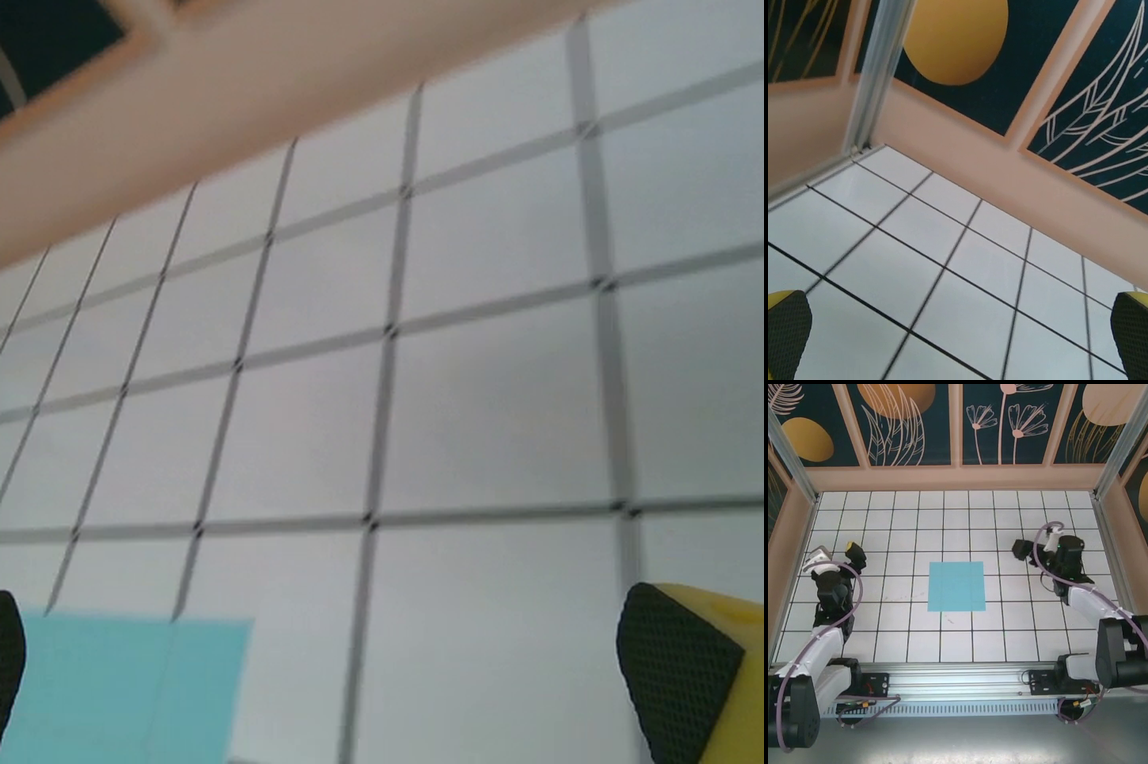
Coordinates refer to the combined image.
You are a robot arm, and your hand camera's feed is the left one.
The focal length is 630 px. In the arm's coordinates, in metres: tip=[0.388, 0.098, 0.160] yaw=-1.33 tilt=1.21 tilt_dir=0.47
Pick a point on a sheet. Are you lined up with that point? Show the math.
Sheet: at (118, 692)
Spot straight below the gripper: (571, 760)
Gap right in the picture ≈ -0.201 m
Gap up in the picture ≈ 0.044 m
Picture right, in the arm's axes = (cos(yaw), sin(yaw)) = (cos(-1.33), sin(-1.33)) = (0.238, -0.971)
Picture up, in the arm's axes = (-sin(yaw), cos(yaw)) = (0.971, 0.238)
Move = gap right × picture right + gap up × picture up = -0.201 × (0.238, -0.971) + 0.044 × (0.971, 0.238) = (-0.005, 0.206) m
New position = tip + move = (0.388, 0.098) + (-0.005, 0.206) = (0.383, 0.304) m
Distance to move = √((-0.005)² + 0.206²) = 0.206 m
Lined up (within 0.02 m)? 0.206 ≥ 0.02, so no
